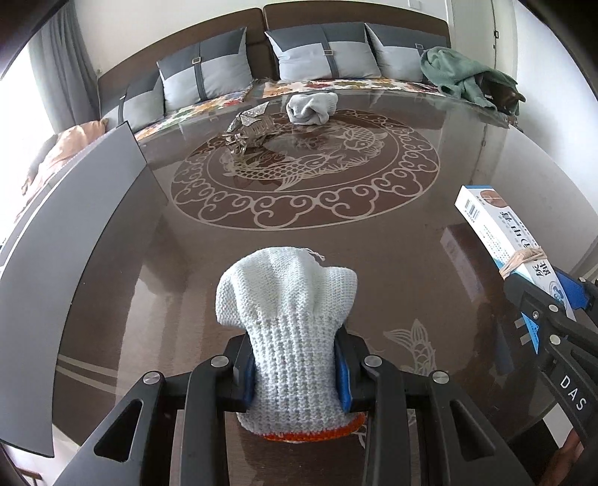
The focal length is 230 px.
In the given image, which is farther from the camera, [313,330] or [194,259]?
[194,259]

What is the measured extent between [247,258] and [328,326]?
0.158ft

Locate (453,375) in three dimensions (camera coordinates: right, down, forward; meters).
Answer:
(0.091, 0.066, 0.095)

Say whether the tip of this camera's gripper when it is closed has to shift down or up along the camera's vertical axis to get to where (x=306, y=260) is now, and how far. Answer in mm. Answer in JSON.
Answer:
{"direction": "up", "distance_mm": 35}

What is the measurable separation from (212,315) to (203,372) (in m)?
0.077

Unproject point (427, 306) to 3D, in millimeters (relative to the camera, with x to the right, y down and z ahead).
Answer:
(84, 29, 124)

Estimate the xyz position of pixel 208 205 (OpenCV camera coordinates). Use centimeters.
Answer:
(-8.5, -5.4, 21.8)

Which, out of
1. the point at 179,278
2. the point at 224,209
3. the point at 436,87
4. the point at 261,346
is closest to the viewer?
the point at 261,346

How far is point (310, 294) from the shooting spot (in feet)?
0.305

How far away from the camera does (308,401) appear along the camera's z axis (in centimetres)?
7.0

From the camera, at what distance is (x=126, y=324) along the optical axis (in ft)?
0.479

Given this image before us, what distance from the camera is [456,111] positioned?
359 mm

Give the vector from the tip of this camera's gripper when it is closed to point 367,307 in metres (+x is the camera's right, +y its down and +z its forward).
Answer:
(0.045, -0.006, 0.001)

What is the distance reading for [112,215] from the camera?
0.257m

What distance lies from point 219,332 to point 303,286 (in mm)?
73

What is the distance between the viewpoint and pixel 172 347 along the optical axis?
13.2 cm

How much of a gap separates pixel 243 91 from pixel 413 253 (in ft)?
4.078

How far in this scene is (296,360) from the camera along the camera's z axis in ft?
0.258

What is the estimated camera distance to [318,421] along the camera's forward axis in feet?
0.217

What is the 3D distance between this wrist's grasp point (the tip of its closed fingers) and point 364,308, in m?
0.044

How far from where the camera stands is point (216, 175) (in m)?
0.255

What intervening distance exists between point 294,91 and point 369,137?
730 millimetres

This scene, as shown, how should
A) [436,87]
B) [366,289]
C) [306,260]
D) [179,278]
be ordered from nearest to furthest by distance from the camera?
[306,260] → [366,289] → [179,278] → [436,87]

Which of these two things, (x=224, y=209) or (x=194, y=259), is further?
(x=224, y=209)

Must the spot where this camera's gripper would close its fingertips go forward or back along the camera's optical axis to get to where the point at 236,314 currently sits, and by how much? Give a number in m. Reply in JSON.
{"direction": "back", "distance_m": 0.036}

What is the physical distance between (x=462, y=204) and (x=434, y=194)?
48 millimetres

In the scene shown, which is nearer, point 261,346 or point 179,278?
point 261,346
